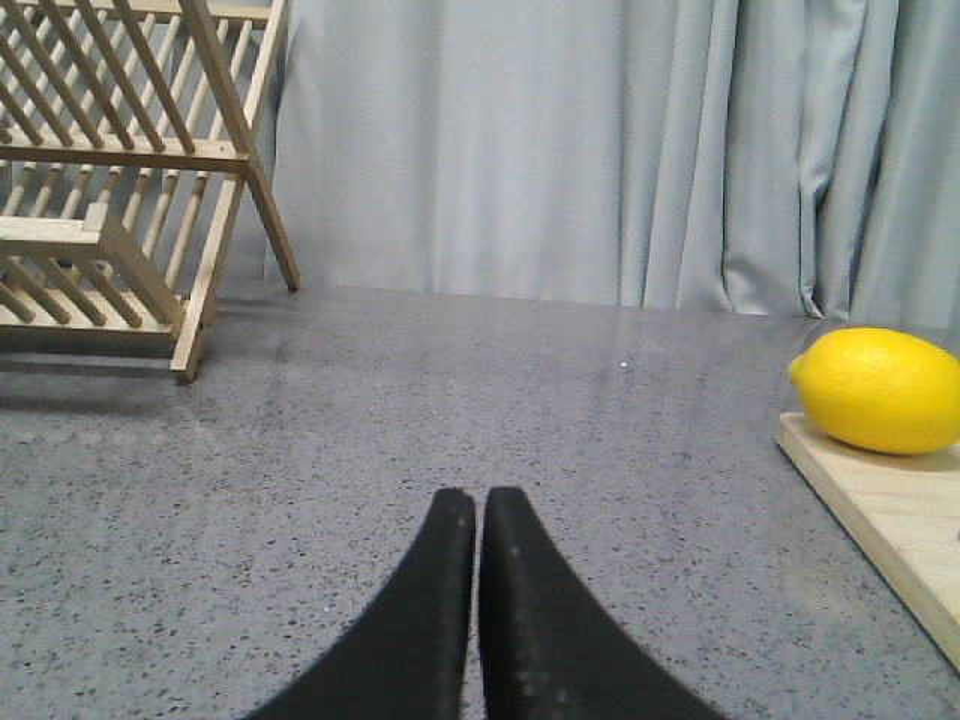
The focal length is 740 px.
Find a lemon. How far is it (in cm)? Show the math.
Pixel: (878, 389)
Edge pixels: (874, 327), (874, 449)
Size in pixels = 449 − 327 = 122 px
Actual size ≈ 6.3 cm
Distance = focal length × actual size / size in pixels = 740 × 6.3 / 122 = 38.2 cm
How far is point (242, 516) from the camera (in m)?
0.34
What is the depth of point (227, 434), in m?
0.42
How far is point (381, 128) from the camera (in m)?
0.75
